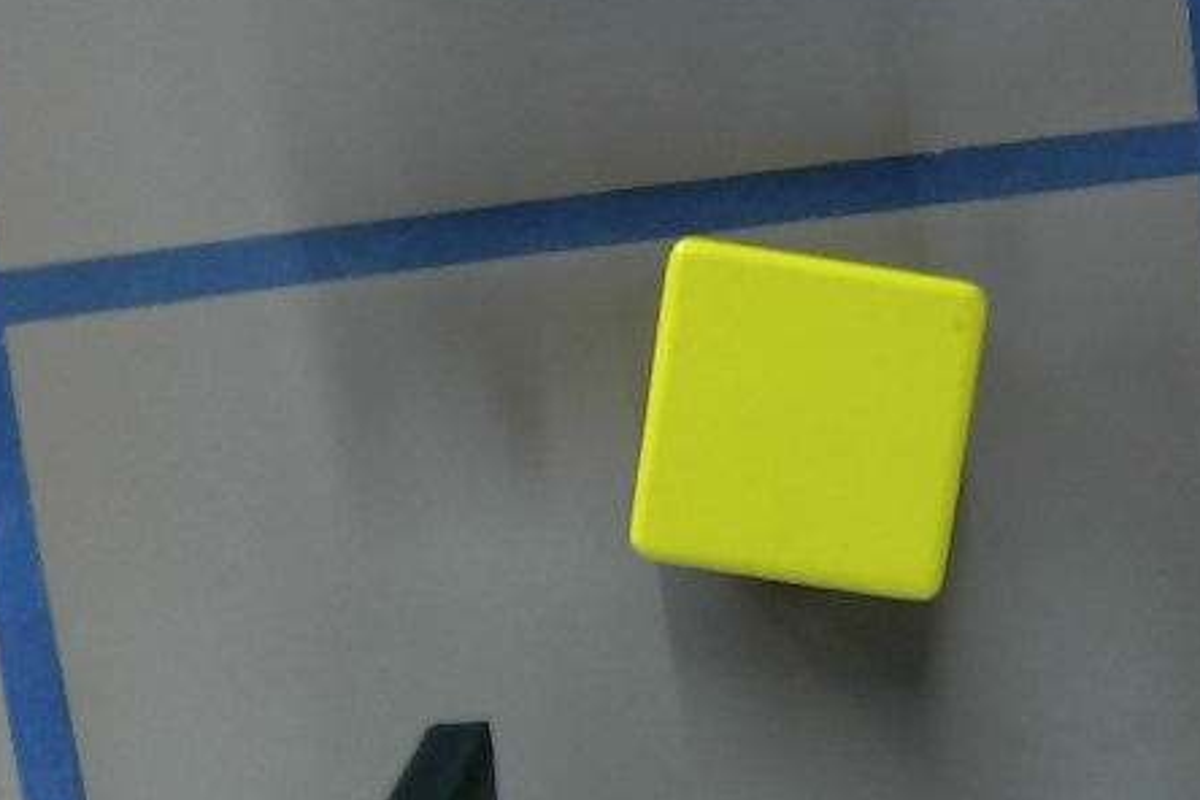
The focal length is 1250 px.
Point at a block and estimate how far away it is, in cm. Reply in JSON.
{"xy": [809, 404], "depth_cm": 18.8}
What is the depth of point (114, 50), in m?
0.229
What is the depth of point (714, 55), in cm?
23.2
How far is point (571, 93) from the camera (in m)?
0.232
